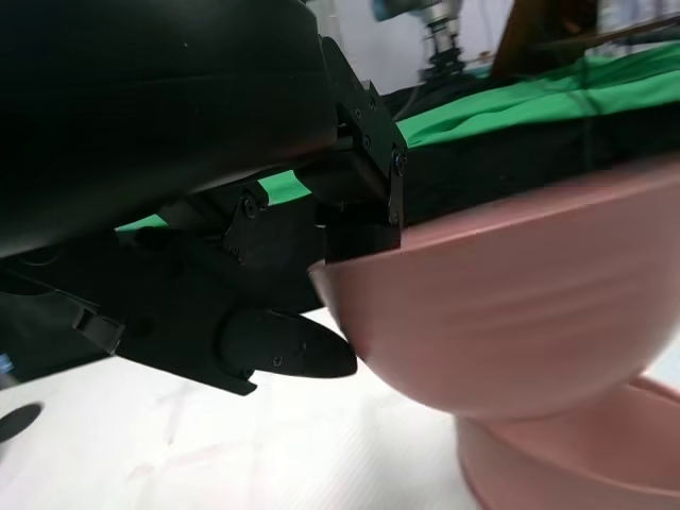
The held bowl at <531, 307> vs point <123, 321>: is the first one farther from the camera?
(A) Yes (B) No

A

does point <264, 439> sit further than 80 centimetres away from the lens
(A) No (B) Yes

A

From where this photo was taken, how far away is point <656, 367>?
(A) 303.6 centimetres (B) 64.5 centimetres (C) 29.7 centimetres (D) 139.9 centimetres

C

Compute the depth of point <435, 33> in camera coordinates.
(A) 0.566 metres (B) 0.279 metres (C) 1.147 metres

C

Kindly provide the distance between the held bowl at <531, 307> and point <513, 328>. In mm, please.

8 millimetres

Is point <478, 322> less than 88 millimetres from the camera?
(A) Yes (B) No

B

